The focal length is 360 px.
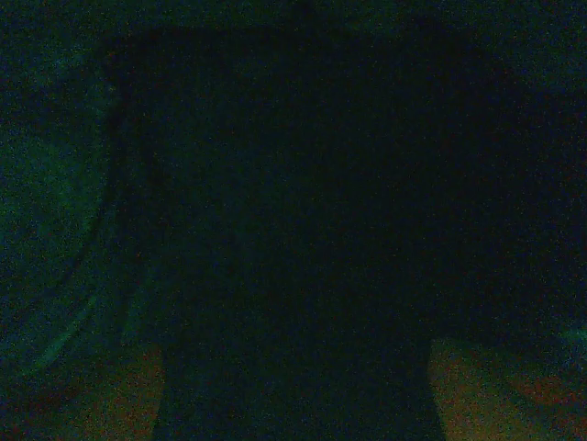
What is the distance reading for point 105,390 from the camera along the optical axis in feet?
0.223

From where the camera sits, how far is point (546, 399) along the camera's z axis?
0.231 ft

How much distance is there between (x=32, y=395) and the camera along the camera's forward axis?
69mm

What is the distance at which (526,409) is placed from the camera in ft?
0.193

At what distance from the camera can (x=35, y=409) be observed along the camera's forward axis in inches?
2.51

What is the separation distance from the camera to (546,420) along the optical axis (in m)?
0.056

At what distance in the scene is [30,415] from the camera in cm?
6.0

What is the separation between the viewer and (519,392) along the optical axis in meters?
0.065

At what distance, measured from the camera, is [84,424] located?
6.2cm
